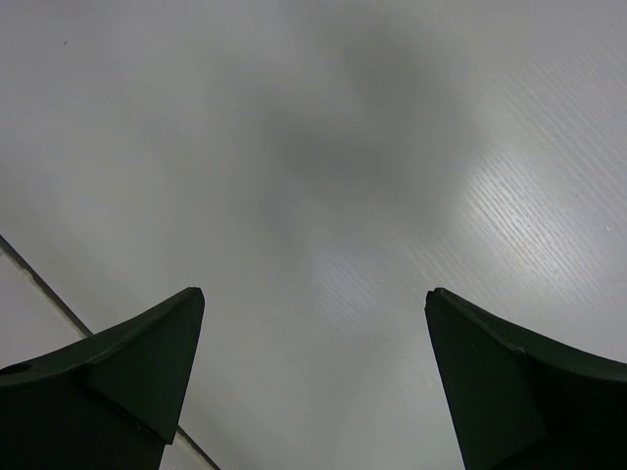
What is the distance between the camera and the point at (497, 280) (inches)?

About 10.7 in

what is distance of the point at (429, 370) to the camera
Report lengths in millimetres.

About 306 mm

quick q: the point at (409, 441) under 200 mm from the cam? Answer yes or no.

No

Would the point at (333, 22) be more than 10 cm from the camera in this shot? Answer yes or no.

Yes

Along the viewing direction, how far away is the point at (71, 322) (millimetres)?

About 392 mm

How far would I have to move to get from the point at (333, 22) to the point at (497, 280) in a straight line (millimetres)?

About 210 mm

